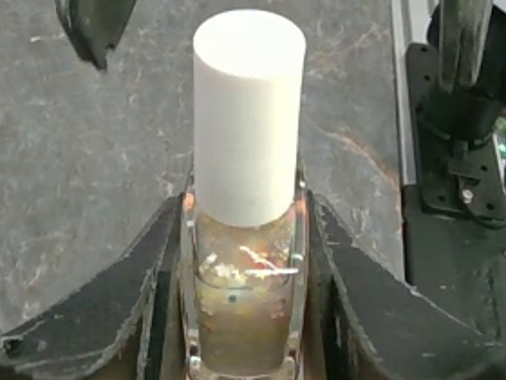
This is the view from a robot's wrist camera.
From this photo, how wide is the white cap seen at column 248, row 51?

about 1.5 centimetres

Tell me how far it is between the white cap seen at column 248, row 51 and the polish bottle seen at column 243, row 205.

about 2.5 centimetres

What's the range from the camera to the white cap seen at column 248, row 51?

about 9.5 centimetres

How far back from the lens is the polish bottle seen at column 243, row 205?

about 10.7 centimetres

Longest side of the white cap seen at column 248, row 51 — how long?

about 3.2 centimetres

